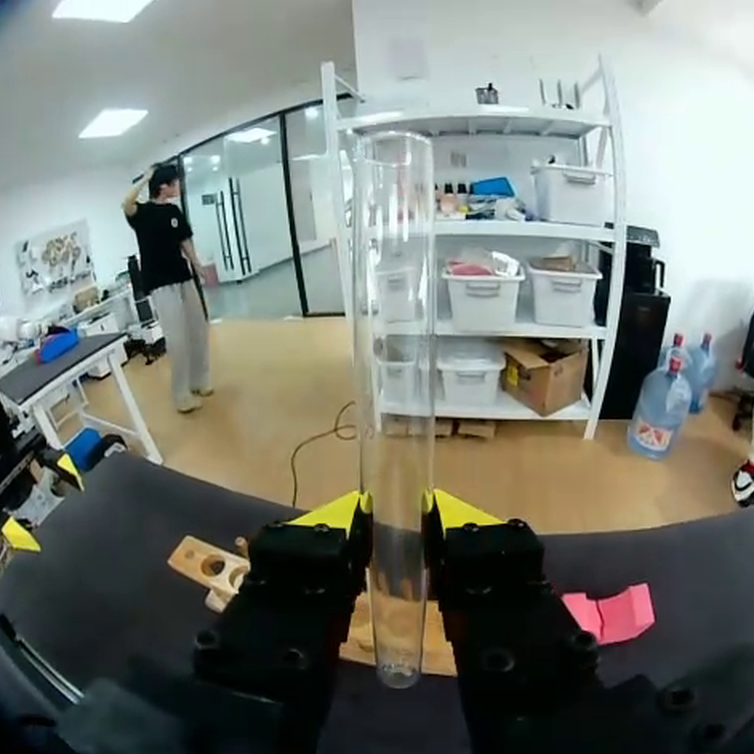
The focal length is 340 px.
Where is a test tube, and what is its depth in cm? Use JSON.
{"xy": [393, 167], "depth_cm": 7.8}
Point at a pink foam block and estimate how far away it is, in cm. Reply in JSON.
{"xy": [628, 615], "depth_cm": 17.6}
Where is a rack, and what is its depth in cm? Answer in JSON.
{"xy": [485, 122], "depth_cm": 113.0}
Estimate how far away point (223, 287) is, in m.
3.867
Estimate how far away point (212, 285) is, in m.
3.869
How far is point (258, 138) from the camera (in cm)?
280.9
